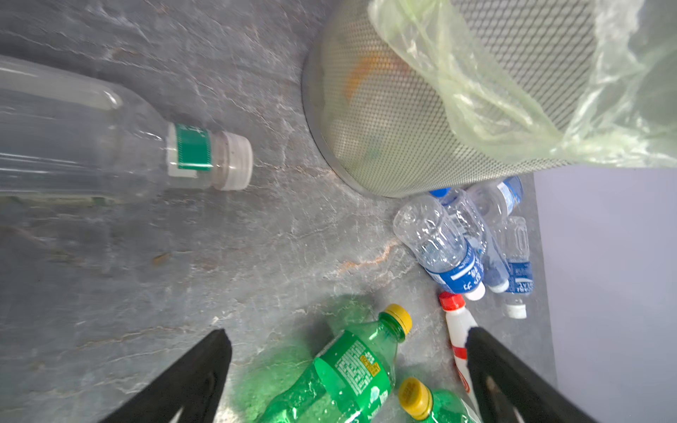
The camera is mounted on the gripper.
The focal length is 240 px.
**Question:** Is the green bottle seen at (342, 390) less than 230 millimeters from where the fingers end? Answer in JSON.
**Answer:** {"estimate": true}

